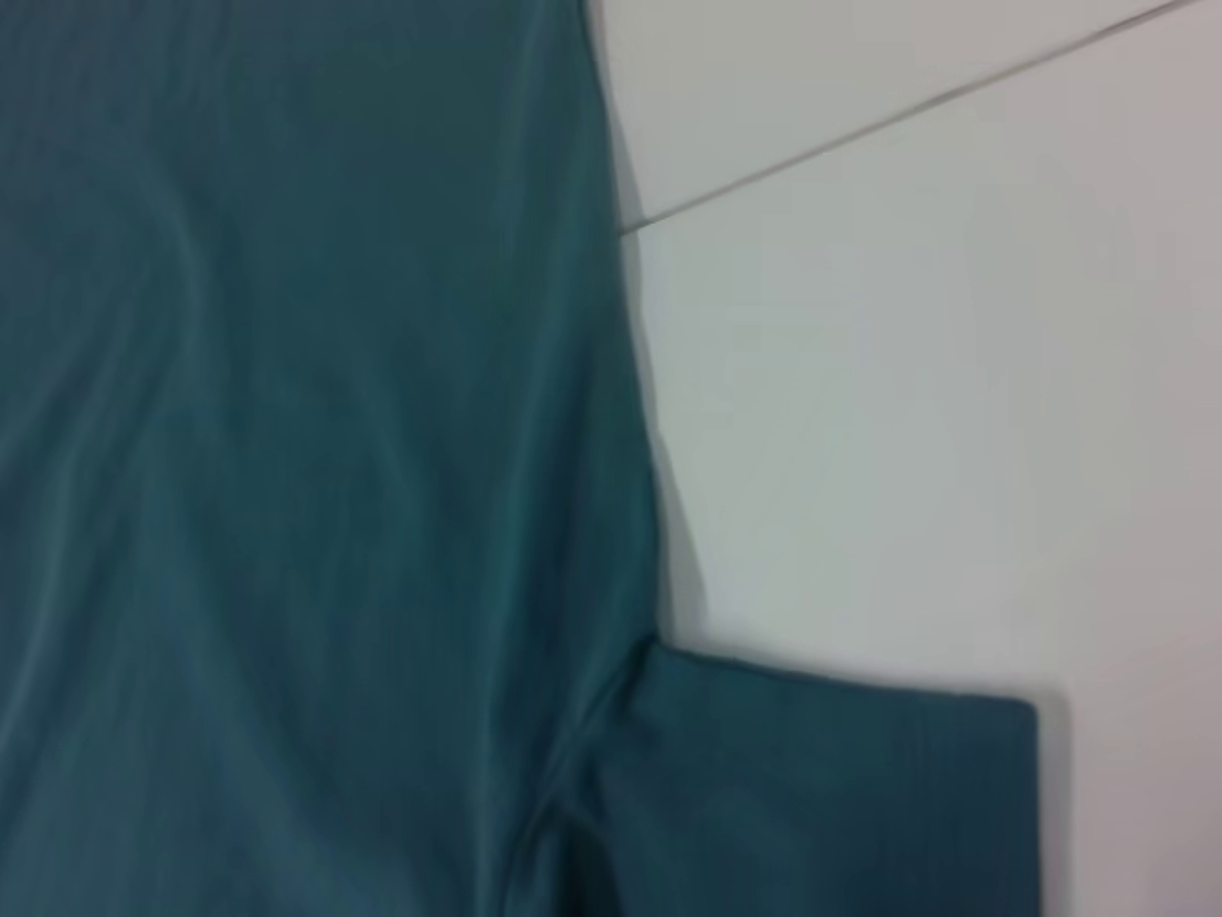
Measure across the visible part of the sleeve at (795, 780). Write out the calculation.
Real size ≈ 9.4 cm
Edges: (562, 780), (1035, 780)
Size in pixels = 1035 − 562 = 473 px
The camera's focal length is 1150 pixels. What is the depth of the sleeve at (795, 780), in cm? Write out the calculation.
Distance = focal length × real size ÷ size in pixels = 1150 × 9.4 ÷ 473 = 22.9 cm
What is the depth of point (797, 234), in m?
0.293
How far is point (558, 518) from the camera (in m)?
0.278
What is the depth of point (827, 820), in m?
0.221
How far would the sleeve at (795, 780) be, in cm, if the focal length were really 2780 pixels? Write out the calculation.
Distance = focal length × real size ÷ size in pixels = 2780 × 9.4 ÷ 473 = 55.2 cm
